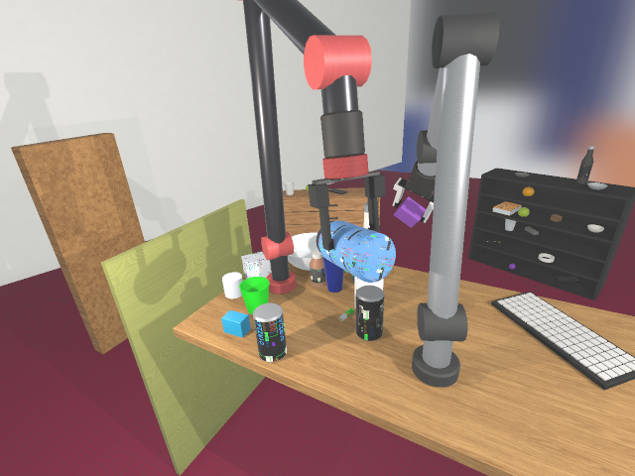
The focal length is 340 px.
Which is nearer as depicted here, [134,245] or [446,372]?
[446,372]

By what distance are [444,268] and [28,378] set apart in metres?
2.25

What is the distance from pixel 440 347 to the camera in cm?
67.6

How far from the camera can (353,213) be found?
268.9 cm

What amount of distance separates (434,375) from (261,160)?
24.86 inches

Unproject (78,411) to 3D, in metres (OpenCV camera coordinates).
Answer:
(-1.132, 0.821, 1.626)

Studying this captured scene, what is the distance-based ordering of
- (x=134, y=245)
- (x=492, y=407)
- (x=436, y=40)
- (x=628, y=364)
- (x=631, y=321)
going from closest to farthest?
(x=436, y=40), (x=492, y=407), (x=628, y=364), (x=631, y=321), (x=134, y=245)

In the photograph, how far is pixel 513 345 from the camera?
0.79 meters

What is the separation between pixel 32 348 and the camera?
204.0 centimetres

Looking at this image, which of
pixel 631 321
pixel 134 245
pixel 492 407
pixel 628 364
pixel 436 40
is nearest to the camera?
pixel 436 40

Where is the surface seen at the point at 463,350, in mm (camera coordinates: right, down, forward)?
(336, 259, 787)

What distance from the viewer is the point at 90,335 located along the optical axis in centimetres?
193.8

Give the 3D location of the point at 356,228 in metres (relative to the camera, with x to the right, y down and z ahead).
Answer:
(0.063, -0.015, 0.550)

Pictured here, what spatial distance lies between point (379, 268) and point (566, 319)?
627mm

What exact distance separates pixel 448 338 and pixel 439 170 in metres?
0.32

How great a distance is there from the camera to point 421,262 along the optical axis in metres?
2.75

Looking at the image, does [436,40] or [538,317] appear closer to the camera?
[436,40]

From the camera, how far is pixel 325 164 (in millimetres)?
528

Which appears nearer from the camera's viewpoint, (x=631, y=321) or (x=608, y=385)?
(x=608, y=385)

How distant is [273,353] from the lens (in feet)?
2.52

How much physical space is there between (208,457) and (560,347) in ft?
4.38

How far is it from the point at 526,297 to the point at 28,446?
2028 mm

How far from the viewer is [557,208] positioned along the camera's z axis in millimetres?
2191
